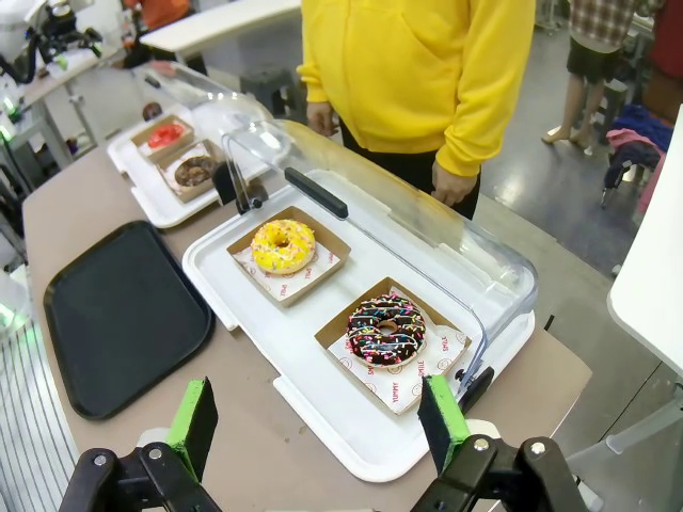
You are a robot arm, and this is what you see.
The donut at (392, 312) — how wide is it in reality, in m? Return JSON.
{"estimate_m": 0.091}

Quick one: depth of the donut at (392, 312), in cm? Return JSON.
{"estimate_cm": 46.0}

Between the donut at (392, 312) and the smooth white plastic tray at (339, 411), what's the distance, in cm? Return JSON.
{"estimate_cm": 13.3}

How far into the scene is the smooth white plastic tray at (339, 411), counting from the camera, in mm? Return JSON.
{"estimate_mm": 423}

